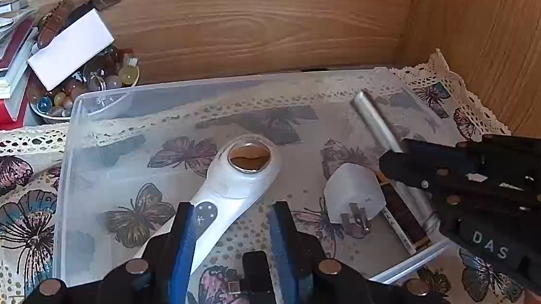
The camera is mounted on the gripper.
Query: depth from camera for the white plug adapter at (354, 196)
In cm, please.
Result: about 18.6 cm
Query: Guess how far the round lens at (249, 156) is from the lens. In cm, please.
Result: about 19.8 cm
Query: Determine whether the round lens at (249, 156) is narrower than 4 cm. Answer yes or no.
Result: yes
Query: Quick one: depth of the small black block at (258, 283) in cm?
Result: about 16.1 cm
Query: Now find how far the white plug adapter at (354, 196) is from the round lens at (249, 156). In cm, please.
Result: about 7.8 cm
